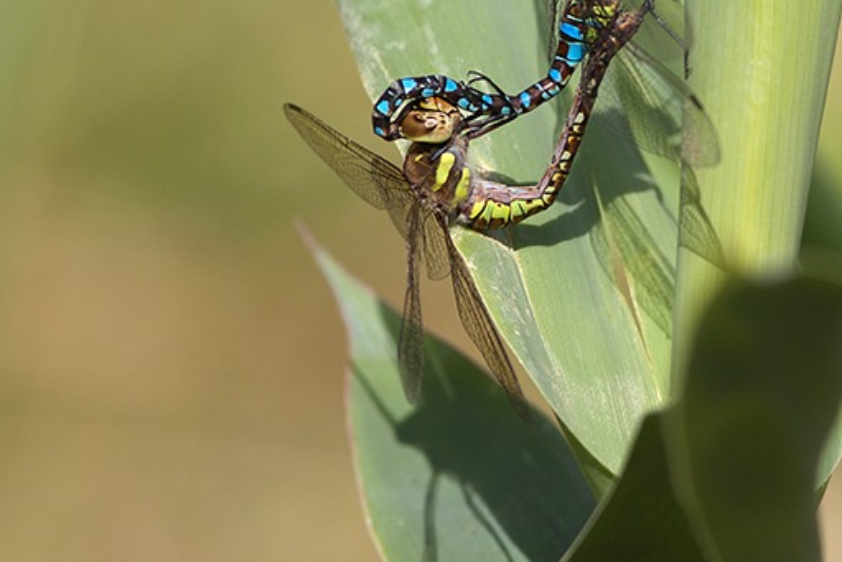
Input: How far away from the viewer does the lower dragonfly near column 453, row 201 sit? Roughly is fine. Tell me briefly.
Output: It's about 0.21 m away.
